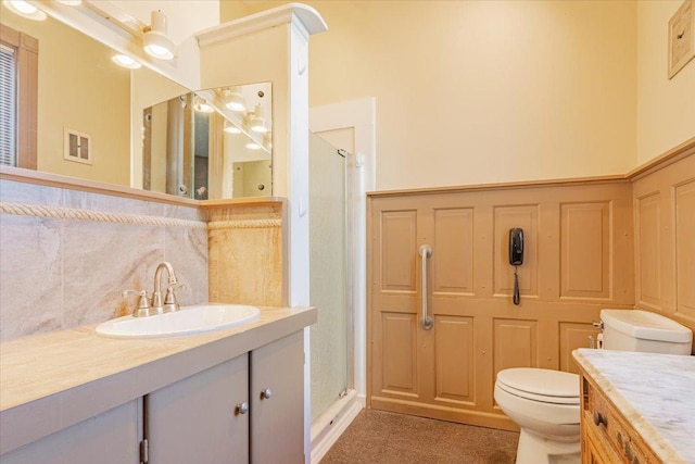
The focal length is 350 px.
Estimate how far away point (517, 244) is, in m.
2.068
